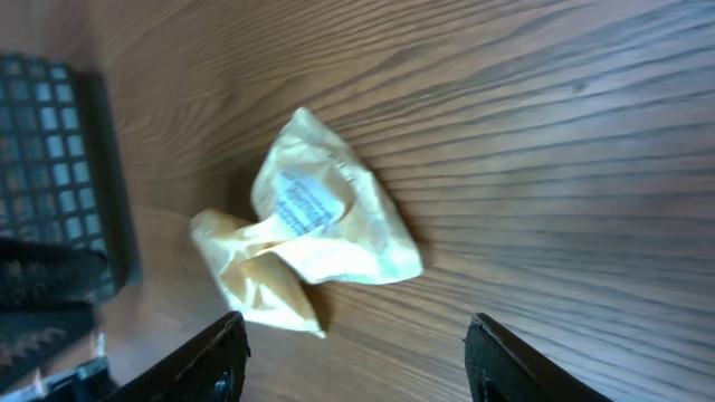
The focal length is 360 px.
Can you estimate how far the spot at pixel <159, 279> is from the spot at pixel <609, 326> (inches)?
21.0 in
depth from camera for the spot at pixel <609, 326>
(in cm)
16.6 cm
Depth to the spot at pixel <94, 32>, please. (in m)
0.510 m
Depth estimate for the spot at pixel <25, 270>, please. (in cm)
19.9 cm
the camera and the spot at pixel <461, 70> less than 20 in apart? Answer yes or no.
yes
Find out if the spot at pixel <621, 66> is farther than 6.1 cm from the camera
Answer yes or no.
yes
